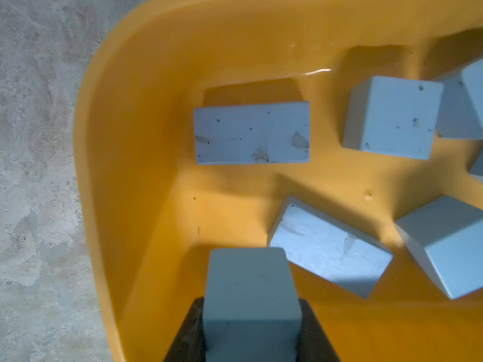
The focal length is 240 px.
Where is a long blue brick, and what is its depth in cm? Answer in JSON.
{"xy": [260, 133], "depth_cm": 12.6}
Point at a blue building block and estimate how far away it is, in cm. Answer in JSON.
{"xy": [455, 243], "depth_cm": 10.9}
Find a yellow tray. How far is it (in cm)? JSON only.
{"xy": [310, 26], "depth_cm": 9.2}
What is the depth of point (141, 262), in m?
0.114
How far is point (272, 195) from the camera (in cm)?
14.6
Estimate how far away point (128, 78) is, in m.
0.090
